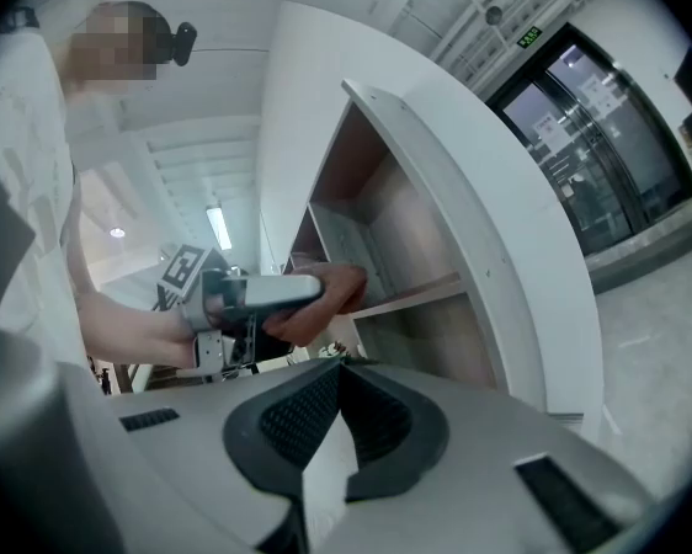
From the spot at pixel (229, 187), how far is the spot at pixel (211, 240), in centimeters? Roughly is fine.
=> 133 cm
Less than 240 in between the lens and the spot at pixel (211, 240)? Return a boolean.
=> True
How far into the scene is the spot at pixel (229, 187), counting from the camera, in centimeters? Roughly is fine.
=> 204 cm
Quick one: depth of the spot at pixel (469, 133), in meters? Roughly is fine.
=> 0.20 m
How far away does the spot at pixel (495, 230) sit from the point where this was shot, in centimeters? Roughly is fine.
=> 22 cm
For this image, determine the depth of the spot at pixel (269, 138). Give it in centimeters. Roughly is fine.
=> 114 cm
